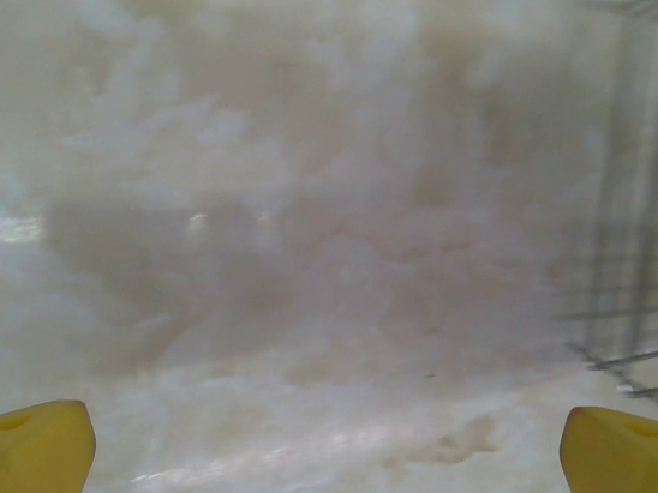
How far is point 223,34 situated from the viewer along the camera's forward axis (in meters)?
0.19

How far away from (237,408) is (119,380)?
0.05 m

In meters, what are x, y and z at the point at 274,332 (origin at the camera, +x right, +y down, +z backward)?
(-0.025, 0.040, -0.216)

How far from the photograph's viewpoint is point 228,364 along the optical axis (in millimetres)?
211

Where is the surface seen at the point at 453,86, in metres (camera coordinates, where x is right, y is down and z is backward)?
(0.060, -0.077, -0.230)

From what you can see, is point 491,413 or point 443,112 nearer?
point 443,112

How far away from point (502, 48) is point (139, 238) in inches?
7.65

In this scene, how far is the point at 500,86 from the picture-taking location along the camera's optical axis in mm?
240

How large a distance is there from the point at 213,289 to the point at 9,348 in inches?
3.14

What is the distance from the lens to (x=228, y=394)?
0.21 m

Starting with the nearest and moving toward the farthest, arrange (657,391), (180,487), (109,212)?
(109,212)
(180,487)
(657,391)

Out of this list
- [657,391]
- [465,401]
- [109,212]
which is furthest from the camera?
[657,391]

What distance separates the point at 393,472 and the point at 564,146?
203 mm

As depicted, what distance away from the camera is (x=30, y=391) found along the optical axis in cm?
18.2

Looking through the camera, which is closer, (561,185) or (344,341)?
(344,341)

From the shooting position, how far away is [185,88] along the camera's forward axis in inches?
7.30

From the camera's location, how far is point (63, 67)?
6.66 inches

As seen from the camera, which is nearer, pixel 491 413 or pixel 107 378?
pixel 107 378

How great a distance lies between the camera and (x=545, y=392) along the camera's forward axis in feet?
0.95

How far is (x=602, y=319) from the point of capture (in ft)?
0.98

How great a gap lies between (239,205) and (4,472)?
142 millimetres

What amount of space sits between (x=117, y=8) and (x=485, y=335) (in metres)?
0.23

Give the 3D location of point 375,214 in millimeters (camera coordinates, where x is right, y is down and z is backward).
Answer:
(22, -15, -225)
